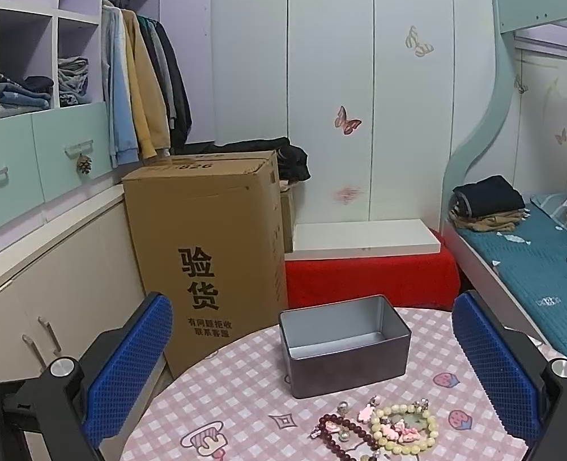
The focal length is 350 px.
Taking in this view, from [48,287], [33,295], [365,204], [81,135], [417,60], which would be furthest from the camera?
[365,204]

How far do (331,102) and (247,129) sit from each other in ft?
1.38

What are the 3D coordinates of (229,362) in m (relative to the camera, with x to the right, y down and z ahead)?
(-0.076, 0.181, 0.452)

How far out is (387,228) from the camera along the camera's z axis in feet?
5.39

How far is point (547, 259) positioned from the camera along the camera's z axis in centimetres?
109.7

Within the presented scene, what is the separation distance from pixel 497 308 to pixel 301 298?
0.81 metres

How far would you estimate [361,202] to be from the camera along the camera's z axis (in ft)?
5.65

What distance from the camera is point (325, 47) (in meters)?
1.45

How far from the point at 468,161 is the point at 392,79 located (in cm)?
56.1

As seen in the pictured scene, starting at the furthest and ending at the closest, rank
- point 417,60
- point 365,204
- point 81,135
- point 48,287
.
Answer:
1. point 365,204
2. point 417,60
3. point 81,135
4. point 48,287

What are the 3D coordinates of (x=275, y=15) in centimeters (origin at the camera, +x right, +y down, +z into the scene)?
(-5.6, -98.8, 140.5)

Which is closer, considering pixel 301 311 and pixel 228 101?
pixel 301 311

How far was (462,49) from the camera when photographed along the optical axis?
136.9cm

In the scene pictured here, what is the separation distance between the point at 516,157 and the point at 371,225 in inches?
34.94

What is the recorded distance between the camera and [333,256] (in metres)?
1.48

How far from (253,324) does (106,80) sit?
0.97 meters

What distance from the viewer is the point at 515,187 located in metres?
1.59

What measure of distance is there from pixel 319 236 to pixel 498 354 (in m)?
1.55

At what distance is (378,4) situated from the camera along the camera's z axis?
1.34 meters

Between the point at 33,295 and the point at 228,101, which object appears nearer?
the point at 33,295

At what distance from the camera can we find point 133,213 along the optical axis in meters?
1.03

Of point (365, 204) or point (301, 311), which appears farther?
point (365, 204)

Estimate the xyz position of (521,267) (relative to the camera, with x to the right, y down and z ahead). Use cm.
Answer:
(87.8, 16.1, 108.0)
